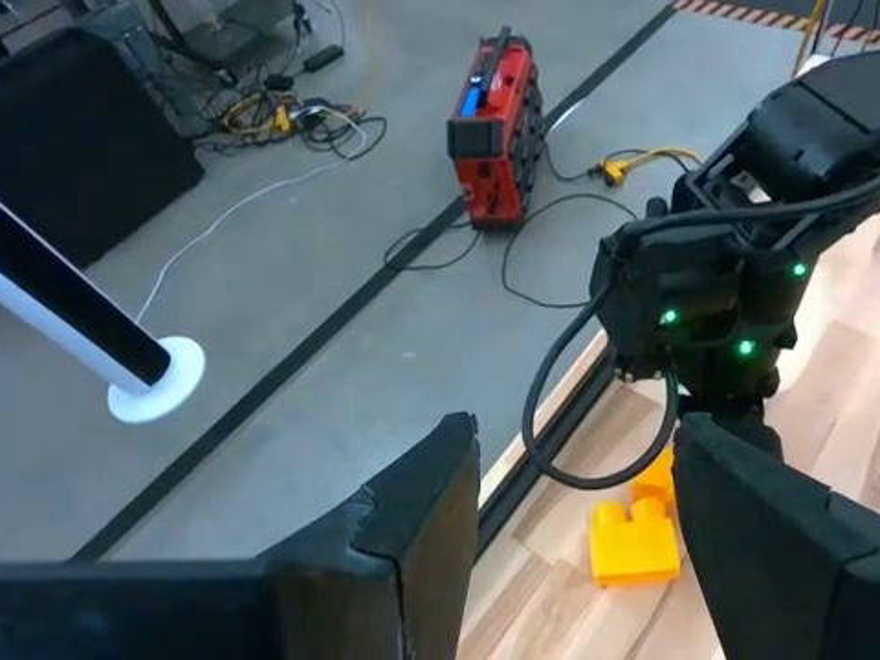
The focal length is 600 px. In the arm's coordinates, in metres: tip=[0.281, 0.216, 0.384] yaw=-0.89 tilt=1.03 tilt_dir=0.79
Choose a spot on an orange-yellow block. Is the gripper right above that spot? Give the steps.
Orange-yellow block: at (631, 543)
Spot straight below the gripper: below the image
Error right in the image: about 0.008 m
Error up in the image: about 0.104 m
Image right, in the arm's axes = (cos(yaw), sin(yaw)) = (cos(-0.89), sin(-0.89)) = (0.629, -0.777)
Image up, in the arm's axes = (-sin(yaw), cos(yaw)) = (0.777, 0.629)
Move = error right * image right + error up * image up = 0.008 * (0.629, -0.777) + 0.104 * (0.777, 0.629) = (0.086, 0.059) m
Target = tip + move = (0.281, 0.216) + (0.086, 0.059) = (0.367, 0.275) m
Length of the move = sqrt(0.086^2 + 0.059^2) = 0.104 m
Lined up (within 0.02 m)? 0.104 >= 0.02, so no
